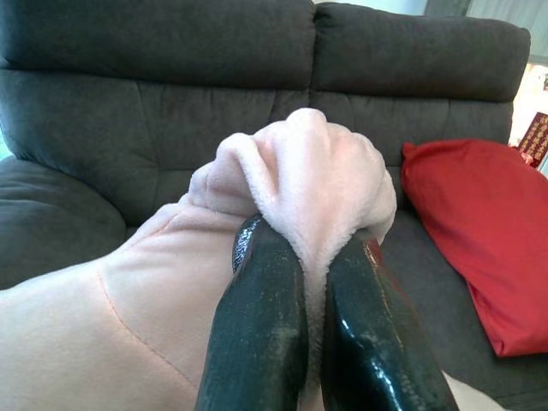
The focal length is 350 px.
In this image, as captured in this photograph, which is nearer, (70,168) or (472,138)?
(70,168)

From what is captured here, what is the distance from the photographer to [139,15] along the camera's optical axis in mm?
731

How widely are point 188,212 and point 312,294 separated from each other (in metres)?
0.07

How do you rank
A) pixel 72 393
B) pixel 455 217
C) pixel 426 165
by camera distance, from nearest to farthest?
pixel 72 393 < pixel 455 217 < pixel 426 165

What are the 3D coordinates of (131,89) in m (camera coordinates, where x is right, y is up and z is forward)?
(-0.323, 0.258, 0.785)

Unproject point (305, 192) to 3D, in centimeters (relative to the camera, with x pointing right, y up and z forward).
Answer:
(0.7, 0.2, 7.5)

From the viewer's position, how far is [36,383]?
3.59 inches

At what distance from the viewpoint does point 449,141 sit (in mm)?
1010

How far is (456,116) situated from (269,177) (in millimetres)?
1133

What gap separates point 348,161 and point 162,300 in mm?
67

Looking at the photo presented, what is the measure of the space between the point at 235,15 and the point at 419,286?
725 mm

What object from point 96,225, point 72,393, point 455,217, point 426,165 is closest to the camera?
point 72,393

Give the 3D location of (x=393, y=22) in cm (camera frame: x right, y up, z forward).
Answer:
(31.7, 47.7, 91.0)

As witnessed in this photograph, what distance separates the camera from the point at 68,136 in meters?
0.74

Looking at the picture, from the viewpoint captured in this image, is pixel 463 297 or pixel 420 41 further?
pixel 420 41

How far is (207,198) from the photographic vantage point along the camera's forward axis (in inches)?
4.70

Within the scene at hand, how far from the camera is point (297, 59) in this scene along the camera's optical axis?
0.88 m

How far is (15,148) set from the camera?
0.75 m

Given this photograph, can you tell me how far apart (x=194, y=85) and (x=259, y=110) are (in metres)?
0.17

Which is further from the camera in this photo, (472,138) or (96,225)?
(472,138)

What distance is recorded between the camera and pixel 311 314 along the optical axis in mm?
65

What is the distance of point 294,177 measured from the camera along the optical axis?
77 millimetres

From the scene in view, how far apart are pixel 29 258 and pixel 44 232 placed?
0.231 feet
